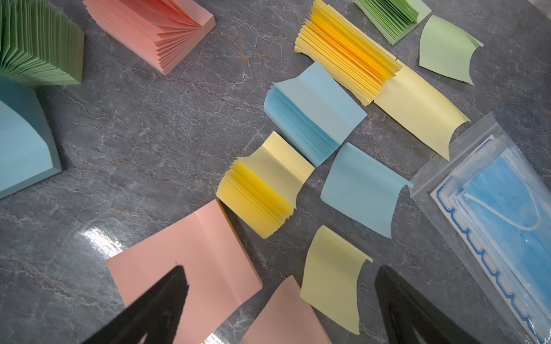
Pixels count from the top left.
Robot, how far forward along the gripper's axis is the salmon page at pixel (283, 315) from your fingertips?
approx. 0.032 meters

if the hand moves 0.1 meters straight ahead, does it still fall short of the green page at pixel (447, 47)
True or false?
true

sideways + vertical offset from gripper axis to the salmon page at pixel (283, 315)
right 0.001 meters, then down 0.090 meters

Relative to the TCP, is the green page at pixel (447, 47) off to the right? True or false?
true

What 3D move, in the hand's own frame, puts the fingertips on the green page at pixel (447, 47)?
right 0.235 meters, then up 0.108 meters, then forward 0.257 meters

